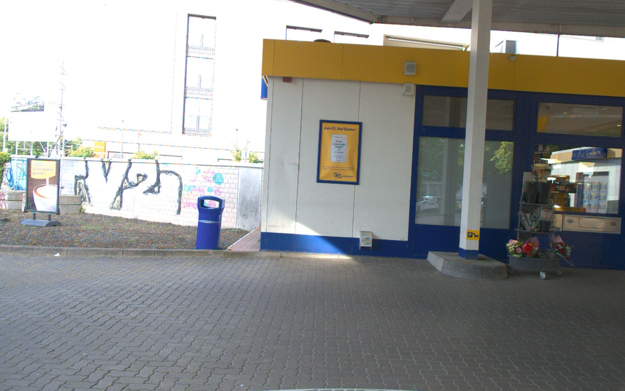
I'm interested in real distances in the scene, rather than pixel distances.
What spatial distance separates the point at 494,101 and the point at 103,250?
7.30 m

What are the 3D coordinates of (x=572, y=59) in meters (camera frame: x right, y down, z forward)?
(4.49, -2.24, 9.09)

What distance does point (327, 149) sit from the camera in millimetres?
9229

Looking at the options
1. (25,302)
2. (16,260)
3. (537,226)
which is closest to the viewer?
(25,302)

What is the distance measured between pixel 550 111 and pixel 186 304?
8.43m

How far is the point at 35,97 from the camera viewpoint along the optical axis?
60.1 ft

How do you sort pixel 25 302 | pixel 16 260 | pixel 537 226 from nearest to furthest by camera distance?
pixel 25 302 → pixel 537 226 → pixel 16 260

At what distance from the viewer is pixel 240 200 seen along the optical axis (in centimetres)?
1410

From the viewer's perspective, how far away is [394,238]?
9265 millimetres

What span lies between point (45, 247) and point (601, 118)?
37.7 ft

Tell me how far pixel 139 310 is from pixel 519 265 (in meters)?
5.62

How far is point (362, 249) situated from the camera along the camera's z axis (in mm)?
9289

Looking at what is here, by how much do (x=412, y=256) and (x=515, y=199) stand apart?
2.03 meters

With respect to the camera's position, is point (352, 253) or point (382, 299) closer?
point (382, 299)

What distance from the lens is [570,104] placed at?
10094 millimetres

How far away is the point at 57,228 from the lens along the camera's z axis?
1240 centimetres

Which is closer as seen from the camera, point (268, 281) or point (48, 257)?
point (268, 281)

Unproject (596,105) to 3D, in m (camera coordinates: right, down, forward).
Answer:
(5.33, -1.60, 9.88)

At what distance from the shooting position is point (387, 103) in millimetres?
9211

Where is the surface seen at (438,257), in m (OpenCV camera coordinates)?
(2.08, 0.98, 8.74)

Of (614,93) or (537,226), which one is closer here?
(537,226)

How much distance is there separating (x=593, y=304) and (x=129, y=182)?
14179 millimetres

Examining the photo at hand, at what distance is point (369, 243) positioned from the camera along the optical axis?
9.12 meters
